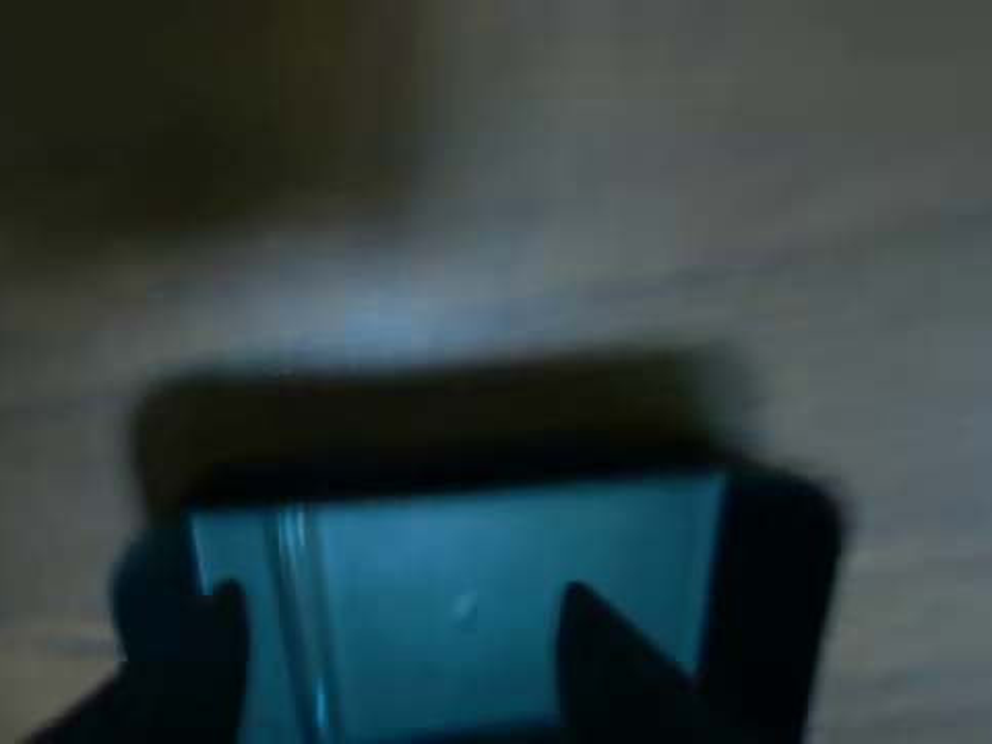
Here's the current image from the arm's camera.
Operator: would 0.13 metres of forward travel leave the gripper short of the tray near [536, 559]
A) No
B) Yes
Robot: A) No
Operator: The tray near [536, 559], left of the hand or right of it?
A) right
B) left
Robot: A) right
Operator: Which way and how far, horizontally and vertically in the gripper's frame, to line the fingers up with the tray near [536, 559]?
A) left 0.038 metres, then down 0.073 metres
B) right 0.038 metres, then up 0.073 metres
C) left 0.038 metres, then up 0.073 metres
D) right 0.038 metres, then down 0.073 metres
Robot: D) right 0.038 metres, then down 0.073 metres
